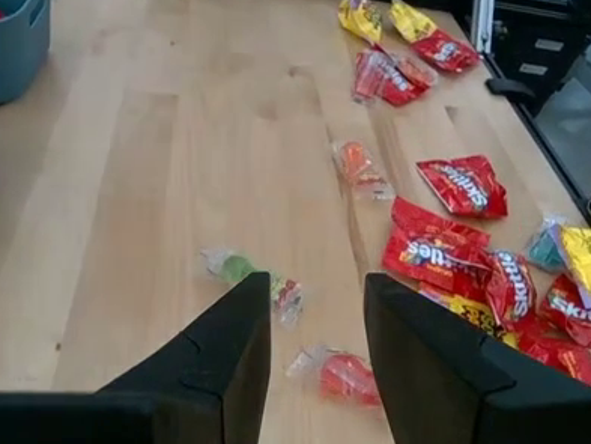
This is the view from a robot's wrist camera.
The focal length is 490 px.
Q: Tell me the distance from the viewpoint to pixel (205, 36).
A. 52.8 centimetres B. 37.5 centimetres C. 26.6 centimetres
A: A. 52.8 centimetres
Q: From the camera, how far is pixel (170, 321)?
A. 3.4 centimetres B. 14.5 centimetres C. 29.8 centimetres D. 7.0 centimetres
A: C. 29.8 centimetres
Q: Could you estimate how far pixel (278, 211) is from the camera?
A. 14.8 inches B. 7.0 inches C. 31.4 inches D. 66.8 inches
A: A. 14.8 inches
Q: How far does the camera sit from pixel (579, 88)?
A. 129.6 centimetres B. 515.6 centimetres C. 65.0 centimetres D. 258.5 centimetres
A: D. 258.5 centimetres
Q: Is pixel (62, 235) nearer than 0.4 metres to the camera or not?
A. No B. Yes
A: B. Yes
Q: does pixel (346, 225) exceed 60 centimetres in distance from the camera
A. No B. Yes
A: A. No
